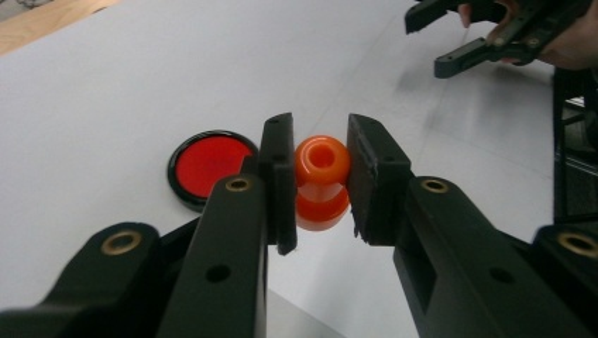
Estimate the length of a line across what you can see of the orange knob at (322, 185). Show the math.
Actual size ≈ 3.6 cm
Edge pixels: (322, 135), (322, 230)
Apparent size = 230 - 135 = 95 px
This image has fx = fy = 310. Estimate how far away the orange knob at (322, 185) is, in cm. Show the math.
Distance from the camera = focal length × actual size / apparent size = 310 × 3.6 / 95 = 11.7 cm
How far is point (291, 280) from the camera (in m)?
0.189
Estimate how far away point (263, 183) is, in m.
0.079
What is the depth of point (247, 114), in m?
0.272
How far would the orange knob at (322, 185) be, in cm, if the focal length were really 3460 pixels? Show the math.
Distance from the camera = focal length × actual size / apparent size = 3460 × 3.6 / 95 = 131.1 cm
